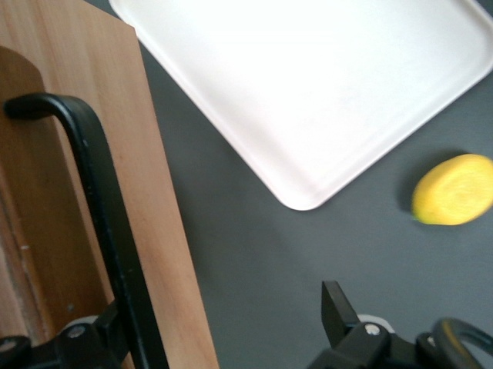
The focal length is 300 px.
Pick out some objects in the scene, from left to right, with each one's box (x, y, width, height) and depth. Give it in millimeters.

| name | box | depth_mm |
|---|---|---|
| white plastic tray | [110, 0, 383, 210] | 335 |
| yellow lemon | [412, 154, 81, 71] | 282 |

